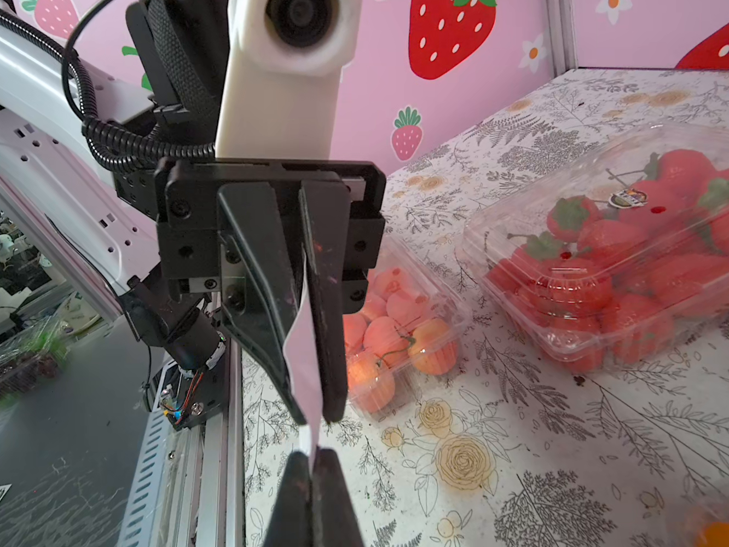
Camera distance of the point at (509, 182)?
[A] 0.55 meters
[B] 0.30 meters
A
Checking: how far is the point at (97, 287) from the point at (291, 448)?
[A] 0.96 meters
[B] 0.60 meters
B
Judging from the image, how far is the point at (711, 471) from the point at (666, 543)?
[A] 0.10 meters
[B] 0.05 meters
B
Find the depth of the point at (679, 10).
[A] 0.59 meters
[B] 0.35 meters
A
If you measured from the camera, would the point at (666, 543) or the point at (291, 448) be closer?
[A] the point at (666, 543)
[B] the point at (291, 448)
A
